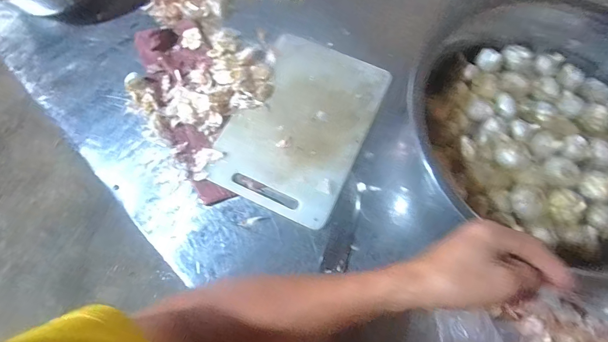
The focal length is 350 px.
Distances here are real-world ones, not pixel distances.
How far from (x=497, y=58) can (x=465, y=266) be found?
1.469 feet

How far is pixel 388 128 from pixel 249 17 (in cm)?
37.5

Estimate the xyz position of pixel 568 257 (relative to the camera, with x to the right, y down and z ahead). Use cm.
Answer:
(38.1, 12.4, 49.7)

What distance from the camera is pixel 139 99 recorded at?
2.142 feet

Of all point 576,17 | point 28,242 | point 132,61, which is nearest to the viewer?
point 576,17

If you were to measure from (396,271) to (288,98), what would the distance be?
423mm

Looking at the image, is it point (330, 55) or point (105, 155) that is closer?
point (105, 155)

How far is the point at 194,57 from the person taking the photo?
68.0cm

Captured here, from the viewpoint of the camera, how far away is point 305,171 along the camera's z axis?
60.8 centimetres

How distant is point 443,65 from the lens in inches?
23.16

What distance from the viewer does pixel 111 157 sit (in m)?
0.625

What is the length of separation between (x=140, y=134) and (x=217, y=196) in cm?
19.0

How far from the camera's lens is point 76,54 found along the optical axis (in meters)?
0.707

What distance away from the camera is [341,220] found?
1.908ft

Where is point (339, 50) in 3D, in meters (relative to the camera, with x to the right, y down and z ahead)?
(0.071, -0.245, 0.701)

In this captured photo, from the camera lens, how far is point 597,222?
503 mm

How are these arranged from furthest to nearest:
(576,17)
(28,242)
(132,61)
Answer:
1. (28,242)
2. (132,61)
3. (576,17)

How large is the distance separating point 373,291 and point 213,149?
1.296 feet

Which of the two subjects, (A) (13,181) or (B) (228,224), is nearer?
(B) (228,224)

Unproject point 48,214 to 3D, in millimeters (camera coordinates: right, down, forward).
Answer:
(-1012, 171, 1372)

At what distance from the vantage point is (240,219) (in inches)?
23.30

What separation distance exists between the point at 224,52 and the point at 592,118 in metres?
0.656

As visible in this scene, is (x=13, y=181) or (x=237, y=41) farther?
(x=13, y=181)
